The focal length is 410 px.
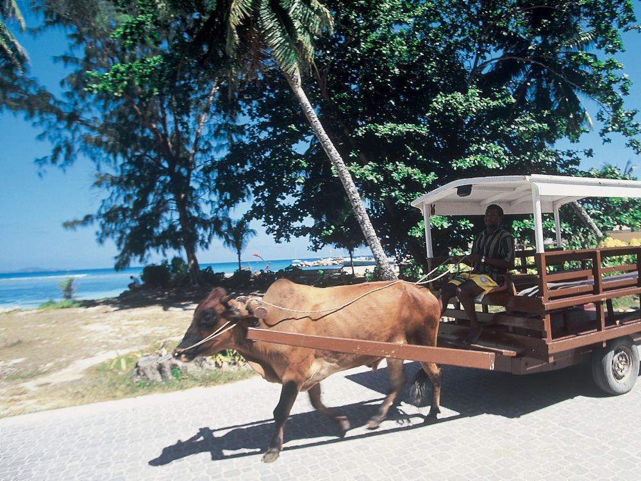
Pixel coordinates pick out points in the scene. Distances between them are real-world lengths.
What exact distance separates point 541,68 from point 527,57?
131 centimetres

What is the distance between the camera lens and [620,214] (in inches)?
515

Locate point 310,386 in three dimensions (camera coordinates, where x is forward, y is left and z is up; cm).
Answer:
(432, 10, -154)

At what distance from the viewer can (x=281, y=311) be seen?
4.35 metres

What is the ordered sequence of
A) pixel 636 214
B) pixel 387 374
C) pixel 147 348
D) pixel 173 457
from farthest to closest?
pixel 636 214, pixel 147 348, pixel 387 374, pixel 173 457

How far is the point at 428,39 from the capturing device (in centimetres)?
1223

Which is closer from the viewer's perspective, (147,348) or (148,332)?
(147,348)

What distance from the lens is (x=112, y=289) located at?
47656 millimetres

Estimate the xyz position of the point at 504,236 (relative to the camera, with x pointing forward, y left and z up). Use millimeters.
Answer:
(5062, -2268, 48)

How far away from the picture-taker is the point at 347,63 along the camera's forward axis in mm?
12641

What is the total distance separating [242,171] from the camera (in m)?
14.0

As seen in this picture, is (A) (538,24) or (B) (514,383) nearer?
(B) (514,383)

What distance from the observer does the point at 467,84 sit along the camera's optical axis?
12414 mm

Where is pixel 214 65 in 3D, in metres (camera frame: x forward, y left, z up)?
(11.11, 2.88, 4.76)

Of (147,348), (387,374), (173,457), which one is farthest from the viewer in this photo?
(147,348)

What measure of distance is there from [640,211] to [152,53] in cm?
1910

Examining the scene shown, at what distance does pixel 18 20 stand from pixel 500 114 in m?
19.2

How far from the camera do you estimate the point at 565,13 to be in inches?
534

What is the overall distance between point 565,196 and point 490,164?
487 cm

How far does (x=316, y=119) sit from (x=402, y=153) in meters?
3.44

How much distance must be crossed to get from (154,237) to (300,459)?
15989 millimetres

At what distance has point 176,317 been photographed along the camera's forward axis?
12477mm

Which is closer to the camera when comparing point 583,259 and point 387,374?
point 583,259
